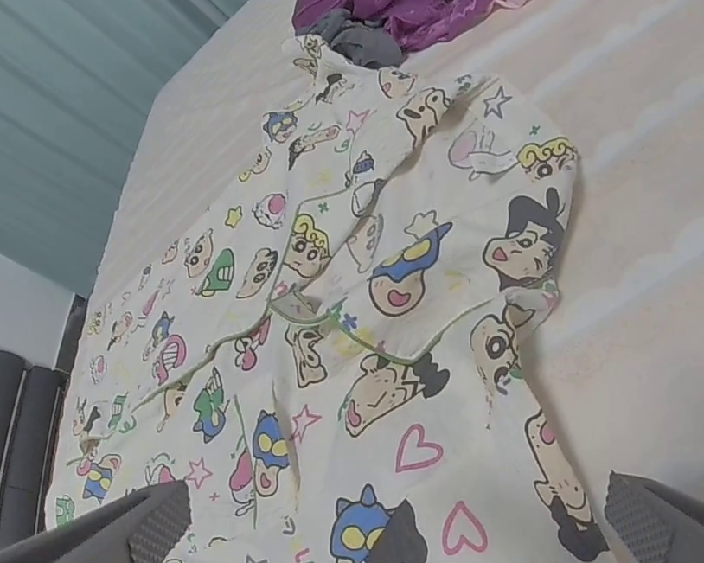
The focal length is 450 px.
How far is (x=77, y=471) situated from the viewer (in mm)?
427

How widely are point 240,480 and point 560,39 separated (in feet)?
1.221

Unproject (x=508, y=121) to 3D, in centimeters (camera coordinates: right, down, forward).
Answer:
(9.8, -10.1, 26.1)

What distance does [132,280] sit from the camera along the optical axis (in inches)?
22.47

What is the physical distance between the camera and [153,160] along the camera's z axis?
88.5 centimetres

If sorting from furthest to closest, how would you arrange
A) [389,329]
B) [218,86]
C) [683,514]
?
1. [218,86]
2. [389,329]
3. [683,514]

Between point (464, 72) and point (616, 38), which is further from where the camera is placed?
point (464, 72)

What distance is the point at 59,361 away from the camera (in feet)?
6.467

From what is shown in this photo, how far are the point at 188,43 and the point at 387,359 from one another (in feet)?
5.671

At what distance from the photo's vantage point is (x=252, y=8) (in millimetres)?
1078

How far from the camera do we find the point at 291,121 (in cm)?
46.2

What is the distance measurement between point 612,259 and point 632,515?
13.7 centimetres

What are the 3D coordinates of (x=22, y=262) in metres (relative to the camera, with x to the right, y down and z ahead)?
(-1.701, -0.085, 2.023)

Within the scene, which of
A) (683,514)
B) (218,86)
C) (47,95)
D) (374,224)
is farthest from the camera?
(47,95)

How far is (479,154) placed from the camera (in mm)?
274

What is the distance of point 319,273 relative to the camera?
12.52 inches

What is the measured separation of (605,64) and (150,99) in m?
1.825

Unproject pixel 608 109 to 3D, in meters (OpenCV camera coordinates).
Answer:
(0.147, -0.099, 0.223)

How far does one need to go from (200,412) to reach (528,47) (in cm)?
37.1

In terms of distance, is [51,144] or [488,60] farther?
[51,144]

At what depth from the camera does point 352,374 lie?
9.79 inches

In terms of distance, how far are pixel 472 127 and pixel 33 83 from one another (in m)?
1.931
